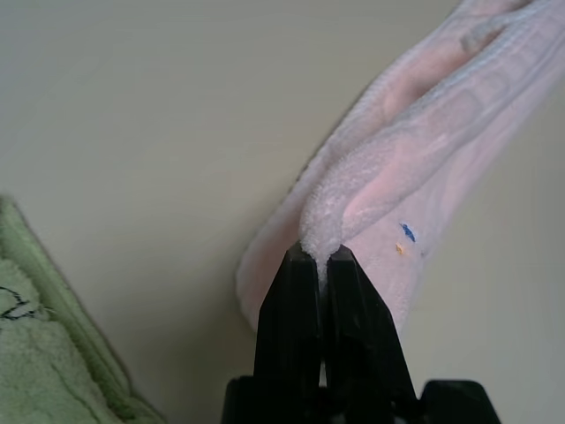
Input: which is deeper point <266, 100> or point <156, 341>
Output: Point <266, 100>
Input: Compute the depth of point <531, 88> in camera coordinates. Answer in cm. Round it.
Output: 28 centimeters
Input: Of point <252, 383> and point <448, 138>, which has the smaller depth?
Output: Point <252, 383>
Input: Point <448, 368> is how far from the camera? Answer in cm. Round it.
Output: 20 centimeters
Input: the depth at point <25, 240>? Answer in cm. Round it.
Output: 19 centimeters
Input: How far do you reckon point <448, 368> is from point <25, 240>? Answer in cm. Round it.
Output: 25 centimeters
